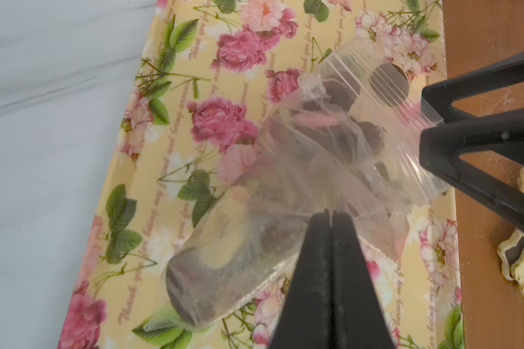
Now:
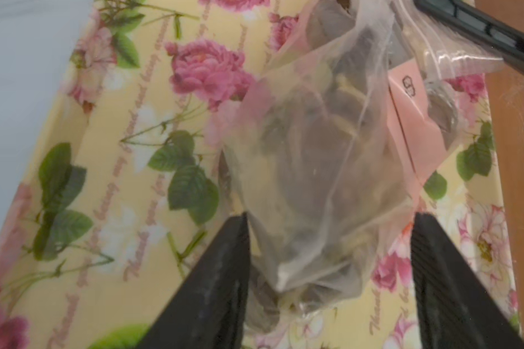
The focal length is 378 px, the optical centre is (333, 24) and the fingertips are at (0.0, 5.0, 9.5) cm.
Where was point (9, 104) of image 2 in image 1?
[84, 156]
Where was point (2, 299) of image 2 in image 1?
[90, 289]
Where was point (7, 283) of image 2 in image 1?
[92, 280]
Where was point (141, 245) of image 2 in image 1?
[175, 253]
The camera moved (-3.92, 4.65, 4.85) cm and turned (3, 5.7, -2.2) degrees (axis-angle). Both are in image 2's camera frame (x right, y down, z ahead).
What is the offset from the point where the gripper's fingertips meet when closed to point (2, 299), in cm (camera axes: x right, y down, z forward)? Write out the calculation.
Same point in image 1: (90, 289)
Lens distortion: small, but non-square pixels can throw off triangulation
Estimated depth ~ 11.8 cm
Right of the camera ~ -10.4 cm
Down from the camera ~ 8.1 cm
From the fingertips = (right, down, depth) - fingertips = (-10.4, 8.1, 11.8) - (0.0, 5.0, 9.5) = (-10.4, 3.1, 2.3) cm
Between the fingers? no
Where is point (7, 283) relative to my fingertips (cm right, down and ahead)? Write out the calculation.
Same point in image 1: (92, 280)
Lens distortion: small, but non-square pixels can throw off triangulation
Estimated depth ~ 12.0 cm
Right of the camera ~ -10.4 cm
Down from the camera ~ 7.8 cm
From the fingertips = (right, down, depth) - fingertips = (-10.4, 7.8, 12.0) - (0.0, 5.0, 9.5) = (-10.4, 2.8, 2.5) cm
Between the fingers? no
